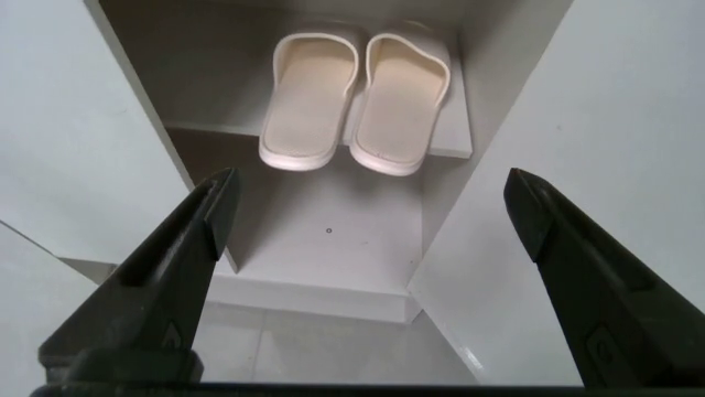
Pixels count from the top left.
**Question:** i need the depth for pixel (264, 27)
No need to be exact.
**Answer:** Around 48 cm.

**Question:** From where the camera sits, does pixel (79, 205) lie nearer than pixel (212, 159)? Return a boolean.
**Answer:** True

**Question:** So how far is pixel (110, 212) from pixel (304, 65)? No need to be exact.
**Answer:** Around 29 cm.

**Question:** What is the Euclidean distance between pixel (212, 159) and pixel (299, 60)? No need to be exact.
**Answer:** Around 29 cm.

